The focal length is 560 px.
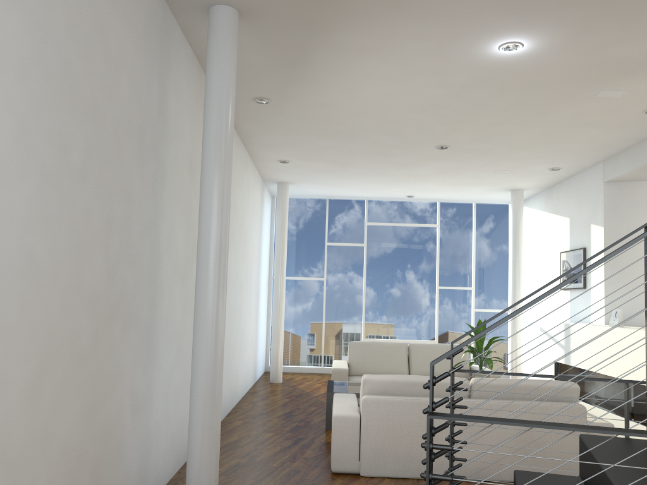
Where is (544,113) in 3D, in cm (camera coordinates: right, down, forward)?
(162, -105, 409)

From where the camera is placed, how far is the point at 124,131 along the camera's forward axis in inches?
87.1

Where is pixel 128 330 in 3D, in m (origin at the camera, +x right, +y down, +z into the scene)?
(-0.81, 0.30, 2.32)

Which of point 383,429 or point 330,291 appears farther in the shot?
point 330,291

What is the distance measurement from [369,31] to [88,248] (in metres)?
1.86

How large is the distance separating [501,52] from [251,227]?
3338 millimetres

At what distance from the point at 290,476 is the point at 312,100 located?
2485mm

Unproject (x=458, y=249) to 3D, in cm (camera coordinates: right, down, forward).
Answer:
(187, -10, 778)

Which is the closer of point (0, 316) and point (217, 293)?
point (0, 316)

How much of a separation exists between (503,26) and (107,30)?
75.3 inches

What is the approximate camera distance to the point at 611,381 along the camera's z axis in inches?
85.8

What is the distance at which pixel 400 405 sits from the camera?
10.5 feet

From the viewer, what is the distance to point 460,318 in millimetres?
7710

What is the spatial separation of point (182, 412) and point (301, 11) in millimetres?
2274

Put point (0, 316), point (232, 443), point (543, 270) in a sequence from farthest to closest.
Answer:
1. point (543, 270)
2. point (232, 443)
3. point (0, 316)

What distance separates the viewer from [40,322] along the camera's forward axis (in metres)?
1.61

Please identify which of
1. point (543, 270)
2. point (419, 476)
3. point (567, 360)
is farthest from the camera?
point (543, 270)

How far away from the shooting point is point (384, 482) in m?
3.10

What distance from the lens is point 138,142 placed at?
2376mm

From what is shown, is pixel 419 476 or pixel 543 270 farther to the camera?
pixel 543 270

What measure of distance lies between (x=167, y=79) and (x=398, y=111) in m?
1.93

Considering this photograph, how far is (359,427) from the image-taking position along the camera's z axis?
3.21m

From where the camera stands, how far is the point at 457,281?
7.75m
